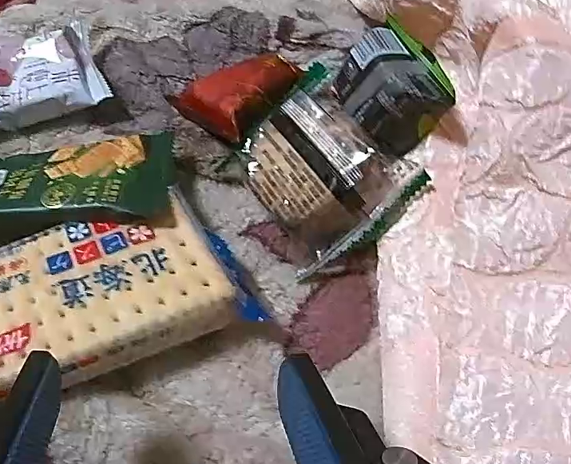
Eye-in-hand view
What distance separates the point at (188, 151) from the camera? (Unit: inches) about 9in
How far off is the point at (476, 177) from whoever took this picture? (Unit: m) about 0.15m
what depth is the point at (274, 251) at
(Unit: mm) about 198mm
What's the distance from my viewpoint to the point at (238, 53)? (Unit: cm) about 26cm
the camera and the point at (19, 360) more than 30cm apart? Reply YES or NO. NO
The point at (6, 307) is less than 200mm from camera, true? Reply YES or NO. YES
